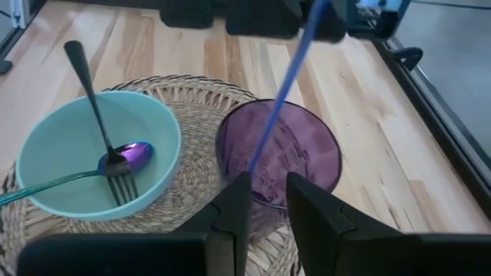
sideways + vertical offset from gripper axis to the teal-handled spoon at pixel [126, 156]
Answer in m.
To line the gripper up with the teal-handled spoon at pixel [126, 156] in its own frame, it should move 0.149 m left and 0.064 m down.
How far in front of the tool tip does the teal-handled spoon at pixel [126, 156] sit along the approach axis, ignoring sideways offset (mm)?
Approximately 167 mm.
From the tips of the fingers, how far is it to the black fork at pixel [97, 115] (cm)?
About 25.0 cm from the black fork at pixel [97, 115].
